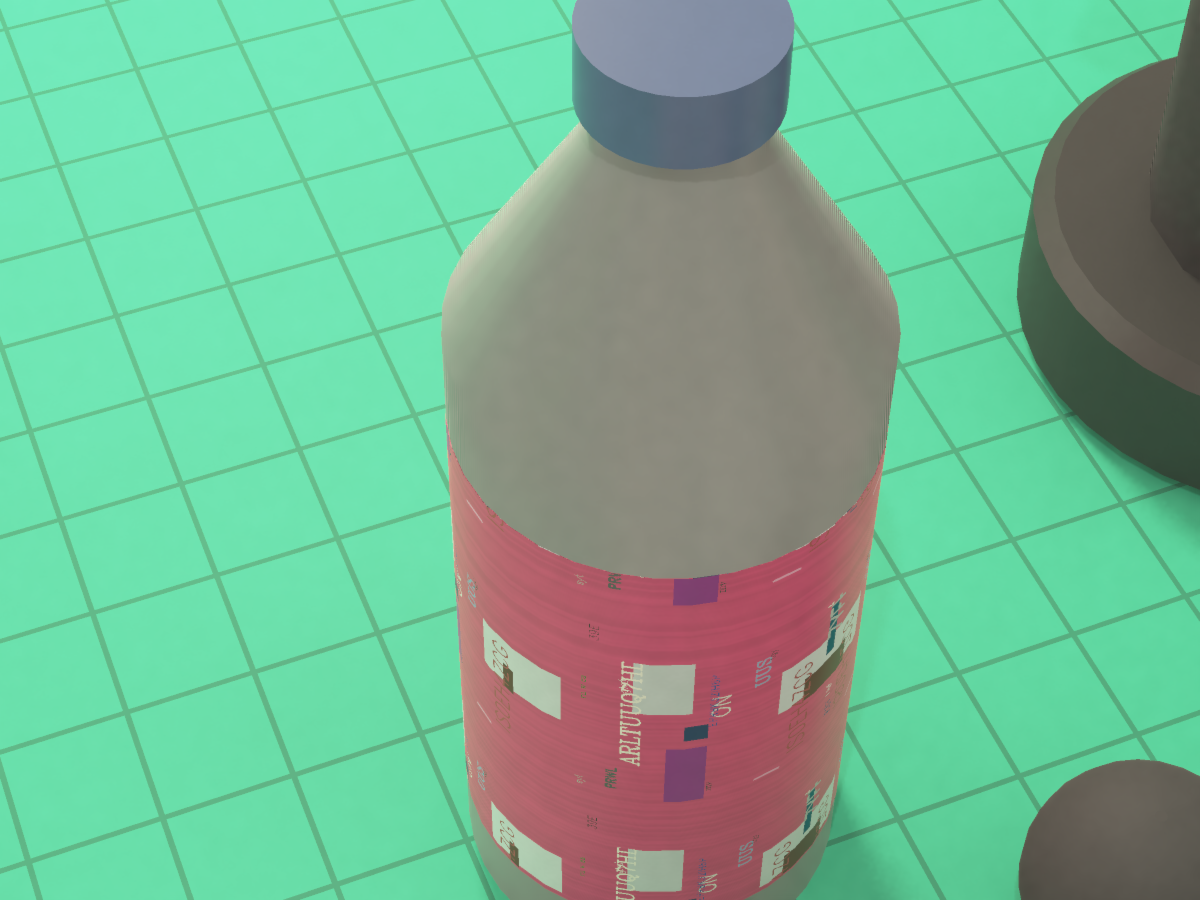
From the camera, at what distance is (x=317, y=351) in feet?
1.859

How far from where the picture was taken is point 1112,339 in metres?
0.528

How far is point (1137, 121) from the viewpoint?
0.565 meters

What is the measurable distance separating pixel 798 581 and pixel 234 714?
15.5 cm

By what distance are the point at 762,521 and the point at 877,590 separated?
0.154 metres

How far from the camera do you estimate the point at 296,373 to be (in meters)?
0.563

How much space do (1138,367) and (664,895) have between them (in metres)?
0.155

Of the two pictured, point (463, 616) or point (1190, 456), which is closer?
point (463, 616)

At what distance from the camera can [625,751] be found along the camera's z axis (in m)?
0.419

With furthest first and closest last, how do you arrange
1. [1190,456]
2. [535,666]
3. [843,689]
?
[1190,456] > [843,689] > [535,666]

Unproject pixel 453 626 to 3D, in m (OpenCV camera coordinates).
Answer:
(-0.030, 0.036, 0.519)

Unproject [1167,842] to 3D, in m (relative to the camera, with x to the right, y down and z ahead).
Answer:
(0.097, 0.067, 0.438)

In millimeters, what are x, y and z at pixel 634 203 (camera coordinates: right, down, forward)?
(5, -34, 354)

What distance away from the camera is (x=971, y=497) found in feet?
1.776

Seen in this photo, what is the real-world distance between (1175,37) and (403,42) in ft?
0.627

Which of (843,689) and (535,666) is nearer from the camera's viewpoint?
(535,666)

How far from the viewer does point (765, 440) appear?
0.367 m

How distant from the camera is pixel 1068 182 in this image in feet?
1.813

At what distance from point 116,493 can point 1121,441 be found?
0.696 feet

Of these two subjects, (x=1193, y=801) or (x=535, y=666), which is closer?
(x=535, y=666)

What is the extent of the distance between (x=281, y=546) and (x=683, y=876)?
0.128 meters

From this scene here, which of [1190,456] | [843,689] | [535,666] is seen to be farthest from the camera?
[1190,456]

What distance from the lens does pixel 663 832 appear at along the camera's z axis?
1.434 feet
